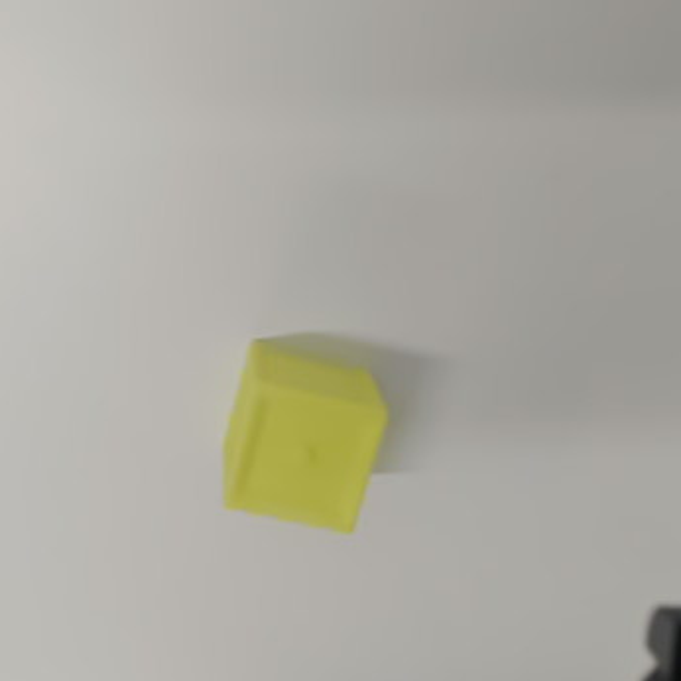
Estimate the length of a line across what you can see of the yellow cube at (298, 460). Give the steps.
Actual size ≈ 6.7 cm
Edges: (283, 518), (324, 362)
Size in pixels = sqrt((324 - 283)^2 + (518 - 362)^2) = 161 px
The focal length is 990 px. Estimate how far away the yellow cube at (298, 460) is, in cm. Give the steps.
Depth = focal length * actual size / size in pixels = 990 * 6.7 / 161 = 41.2 cm
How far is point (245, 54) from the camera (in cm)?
39.1
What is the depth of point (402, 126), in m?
0.401
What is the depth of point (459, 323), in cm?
42.6
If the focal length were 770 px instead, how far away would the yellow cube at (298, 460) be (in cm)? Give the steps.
Depth = focal length * actual size / size in pixels = 770 * 6.7 / 161 = 32.0 cm
